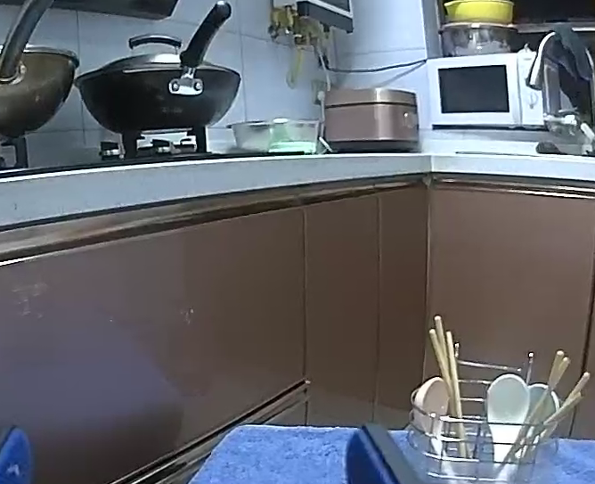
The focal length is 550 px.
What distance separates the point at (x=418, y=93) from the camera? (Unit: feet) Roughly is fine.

~6 feet

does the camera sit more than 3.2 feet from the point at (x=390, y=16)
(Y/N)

Y

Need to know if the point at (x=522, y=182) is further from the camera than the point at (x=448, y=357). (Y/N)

Y

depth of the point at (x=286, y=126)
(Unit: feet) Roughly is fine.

~5 feet

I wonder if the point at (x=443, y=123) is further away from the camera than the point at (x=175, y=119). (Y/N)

Y

